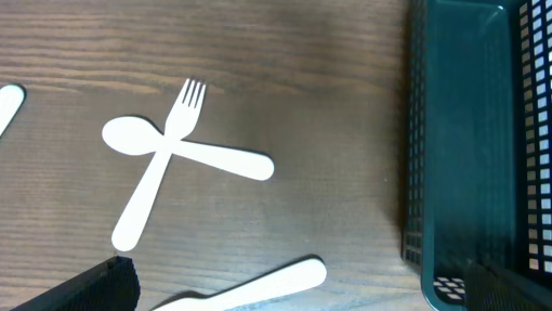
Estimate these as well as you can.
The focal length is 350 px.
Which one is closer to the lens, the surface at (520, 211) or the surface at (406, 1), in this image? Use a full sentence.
The surface at (520, 211) and the surface at (406, 1) differ in depth, and the closer of them is the surface at (520, 211).
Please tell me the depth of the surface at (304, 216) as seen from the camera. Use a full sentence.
In this image, the depth of the surface at (304, 216) is roughly 312 mm.
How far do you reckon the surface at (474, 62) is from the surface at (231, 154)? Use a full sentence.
The 3D distance between the surface at (474, 62) and the surface at (231, 154) comes to 252 mm.
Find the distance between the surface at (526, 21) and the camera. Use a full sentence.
The distance from the camera to the surface at (526, 21) is 314 mm.
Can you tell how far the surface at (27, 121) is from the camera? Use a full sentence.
The surface at (27, 121) appears at a camera distance of 335 mm.
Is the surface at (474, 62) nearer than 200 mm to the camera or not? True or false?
False
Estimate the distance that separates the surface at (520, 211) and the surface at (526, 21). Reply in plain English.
Straight-line distance, the surface at (520, 211) to the surface at (526, 21): 178 mm.
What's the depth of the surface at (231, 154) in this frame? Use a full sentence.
In this image, the depth of the surface at (231, 154) is roughly 323 mm.
